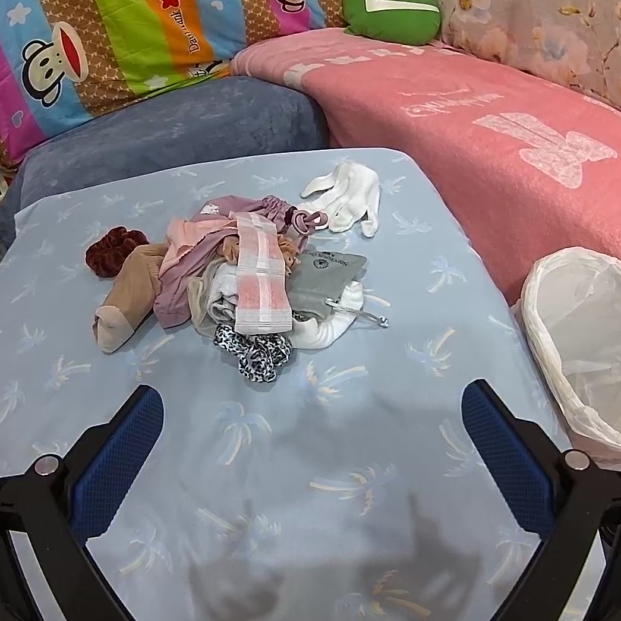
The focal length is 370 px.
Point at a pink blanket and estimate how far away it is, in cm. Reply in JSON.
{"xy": [543, 177], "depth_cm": 40.9}
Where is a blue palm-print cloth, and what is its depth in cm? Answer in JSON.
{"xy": [68, 367], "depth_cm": 28.9}
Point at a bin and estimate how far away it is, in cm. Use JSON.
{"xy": [608, 349], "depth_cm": 37.0}
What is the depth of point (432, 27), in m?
1.002
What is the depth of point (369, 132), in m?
0.651
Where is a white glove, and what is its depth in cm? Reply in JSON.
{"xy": [348, 196], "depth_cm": 41.7}
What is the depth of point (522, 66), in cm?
86.2
